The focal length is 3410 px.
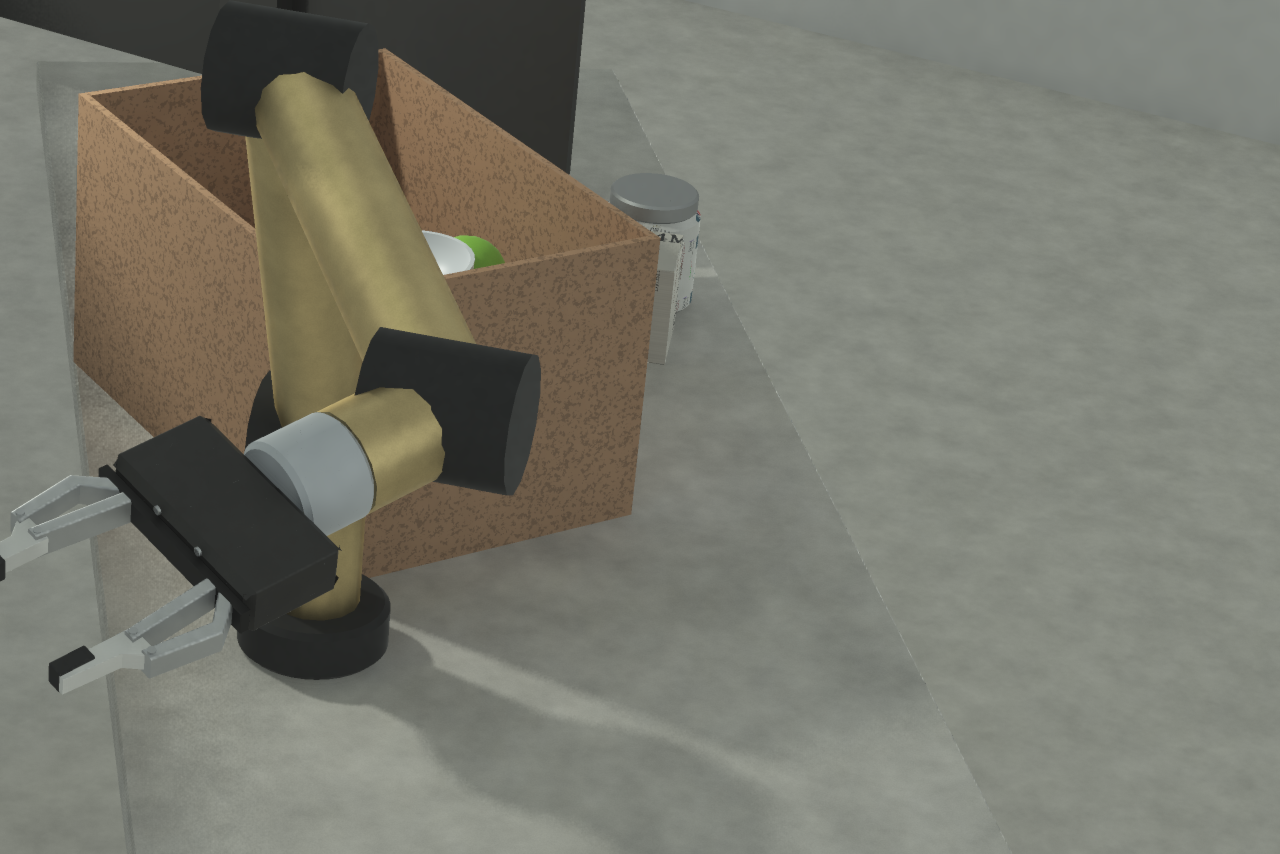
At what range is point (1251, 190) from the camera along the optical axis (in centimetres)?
546.8

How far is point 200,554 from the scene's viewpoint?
168.3cm

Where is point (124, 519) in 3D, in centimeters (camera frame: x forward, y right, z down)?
(171.3, -25.9, 4.6)

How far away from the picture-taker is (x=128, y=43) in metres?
2.931

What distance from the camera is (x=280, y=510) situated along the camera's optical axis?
5.601 feet

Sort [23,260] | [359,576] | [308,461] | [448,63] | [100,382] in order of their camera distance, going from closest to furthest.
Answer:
[308,461] → [359,576] → [100,382] → [448,63] → [23,260]

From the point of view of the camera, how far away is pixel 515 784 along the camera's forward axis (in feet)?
7.028

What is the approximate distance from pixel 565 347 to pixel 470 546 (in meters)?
0.157

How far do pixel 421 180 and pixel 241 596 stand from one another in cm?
99.0

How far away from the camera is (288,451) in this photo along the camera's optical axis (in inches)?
67.54

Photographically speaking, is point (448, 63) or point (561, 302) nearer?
point (561, 302)

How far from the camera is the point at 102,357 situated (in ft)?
8.387

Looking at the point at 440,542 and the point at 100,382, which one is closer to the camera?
the point at 440,542

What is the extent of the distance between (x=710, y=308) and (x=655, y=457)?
0.275 meters

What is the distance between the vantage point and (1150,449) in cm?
461.3

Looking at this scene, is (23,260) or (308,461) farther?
(23,260)

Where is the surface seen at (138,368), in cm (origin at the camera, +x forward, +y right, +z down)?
(250.6, -36.8, -4.3)

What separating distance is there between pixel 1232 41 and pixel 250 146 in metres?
3.857

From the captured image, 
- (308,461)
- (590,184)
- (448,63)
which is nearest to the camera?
(308,461)

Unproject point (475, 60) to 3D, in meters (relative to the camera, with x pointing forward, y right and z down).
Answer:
(2.779, -0.134, -0.299)

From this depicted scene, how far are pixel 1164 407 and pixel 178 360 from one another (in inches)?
99.17

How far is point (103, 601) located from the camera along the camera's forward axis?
2.295 metres
